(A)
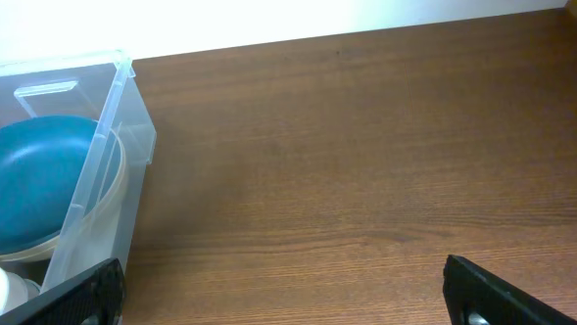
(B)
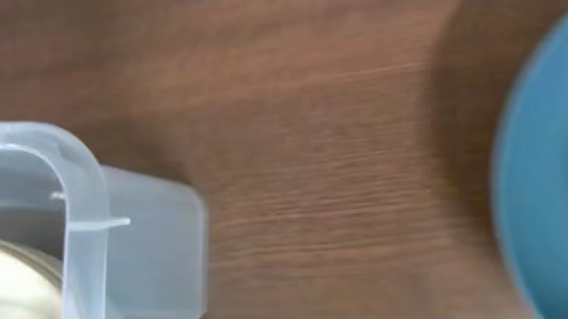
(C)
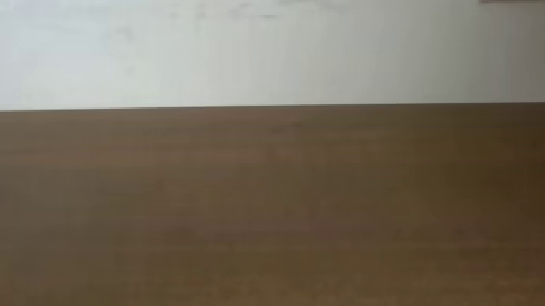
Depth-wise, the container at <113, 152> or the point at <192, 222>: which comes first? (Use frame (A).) That would be the container at <113, 152>.
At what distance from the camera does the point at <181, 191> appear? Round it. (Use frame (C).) Around 45 cm.
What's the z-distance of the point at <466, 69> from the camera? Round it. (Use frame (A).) 54 cm from the camera.
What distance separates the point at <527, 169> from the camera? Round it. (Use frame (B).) Roughly 24 cm.
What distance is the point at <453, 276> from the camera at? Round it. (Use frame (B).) 26 cm, roughly.
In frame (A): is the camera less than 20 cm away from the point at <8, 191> no
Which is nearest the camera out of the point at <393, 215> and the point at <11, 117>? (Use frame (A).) Closer: the point at <393, 215>
